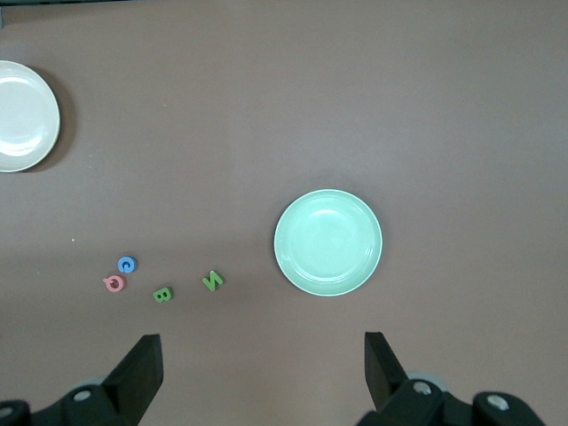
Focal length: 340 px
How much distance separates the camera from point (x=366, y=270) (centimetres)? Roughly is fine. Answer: approx. 64 cm
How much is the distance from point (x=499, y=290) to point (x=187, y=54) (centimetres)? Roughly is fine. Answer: approx. 74 cm
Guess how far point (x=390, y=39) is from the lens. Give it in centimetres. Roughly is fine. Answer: approx. 63 cm
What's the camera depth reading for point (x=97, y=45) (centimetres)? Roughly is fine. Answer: approx. 63 cm
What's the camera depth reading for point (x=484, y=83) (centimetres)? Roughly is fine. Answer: approx. 63 cm
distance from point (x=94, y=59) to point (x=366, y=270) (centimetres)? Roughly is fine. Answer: approx. 64 cm
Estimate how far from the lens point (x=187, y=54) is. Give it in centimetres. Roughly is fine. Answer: approx. 63 cm
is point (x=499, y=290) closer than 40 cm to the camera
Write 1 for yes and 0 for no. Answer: 0
